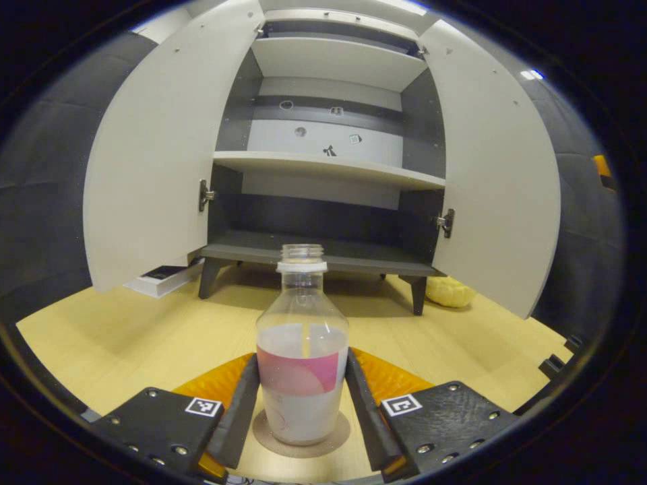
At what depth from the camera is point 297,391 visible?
101 millimetres

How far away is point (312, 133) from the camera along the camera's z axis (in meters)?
0.603

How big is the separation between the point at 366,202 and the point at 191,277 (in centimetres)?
55.5

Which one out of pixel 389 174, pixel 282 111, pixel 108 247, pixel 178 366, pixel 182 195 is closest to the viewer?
pixel 108 247

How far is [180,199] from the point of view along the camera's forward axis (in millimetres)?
285

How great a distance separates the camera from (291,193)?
1.979 feet

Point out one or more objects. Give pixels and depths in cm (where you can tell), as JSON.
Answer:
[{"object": "round brown coaster", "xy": [302, 450]}, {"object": "clear bottle", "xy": [302, 364]}, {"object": "wooden table", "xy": [133, 337], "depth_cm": 22.1}, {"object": "white box", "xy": [160, 277], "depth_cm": 38.5}, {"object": "cabinet", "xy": [329, 168]}]

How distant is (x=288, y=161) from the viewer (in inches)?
14.47

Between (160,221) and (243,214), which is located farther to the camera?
(243,214)

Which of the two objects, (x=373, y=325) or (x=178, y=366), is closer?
(x=178, y=366)

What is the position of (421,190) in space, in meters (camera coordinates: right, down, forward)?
(0.253, -0.148, 0.498)

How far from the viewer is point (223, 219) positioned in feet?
1.590

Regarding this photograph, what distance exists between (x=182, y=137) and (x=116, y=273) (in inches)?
9.78

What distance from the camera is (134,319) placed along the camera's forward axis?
0.868 feet

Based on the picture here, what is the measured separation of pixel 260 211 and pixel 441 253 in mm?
489

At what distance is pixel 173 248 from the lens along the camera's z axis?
11.17 inches

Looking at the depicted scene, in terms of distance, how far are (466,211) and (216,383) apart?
16.70 inches

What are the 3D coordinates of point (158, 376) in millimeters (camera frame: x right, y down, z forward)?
(-216, 210, 171)
